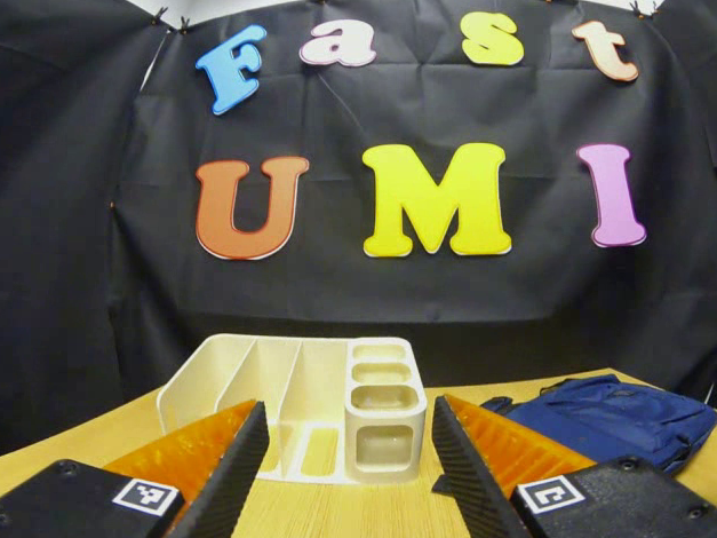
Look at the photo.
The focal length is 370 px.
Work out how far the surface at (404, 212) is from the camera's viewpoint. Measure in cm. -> approximately 82.6cm
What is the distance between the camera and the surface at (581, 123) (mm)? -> approximately 757mm
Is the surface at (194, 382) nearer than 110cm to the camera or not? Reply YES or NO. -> YES
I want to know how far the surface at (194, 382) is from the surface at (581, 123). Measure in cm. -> approximately 108.8cm
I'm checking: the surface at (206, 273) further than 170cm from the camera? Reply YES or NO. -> NO
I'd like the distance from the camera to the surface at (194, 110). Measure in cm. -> approximately 91.0cm
